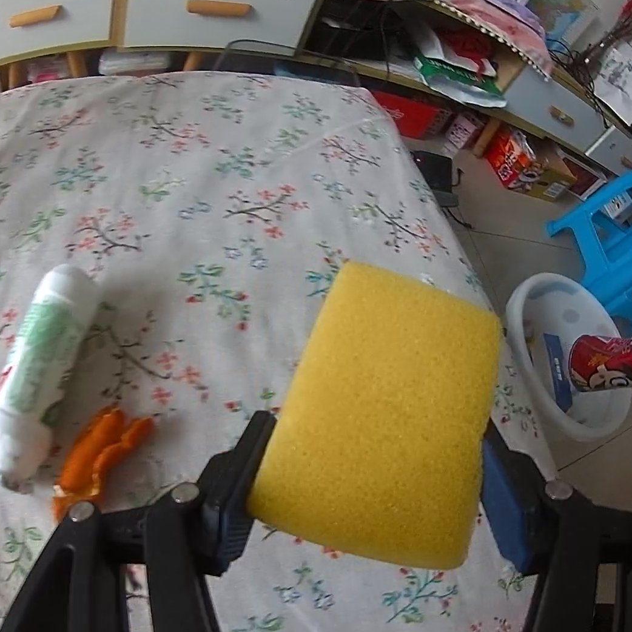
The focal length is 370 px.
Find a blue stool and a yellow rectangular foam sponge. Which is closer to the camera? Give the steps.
Blue stool: pixel (624, 260), depth ~ 79.6 cm
Yellow rectangular foam sponge: pixel (371, 463), depth ~ 9.1 cm
Depths: 9.1 < 79.6
Closer: yellow rectangular foam sponge
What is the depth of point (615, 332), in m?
0.378
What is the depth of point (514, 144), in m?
0.994
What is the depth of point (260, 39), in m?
0.544
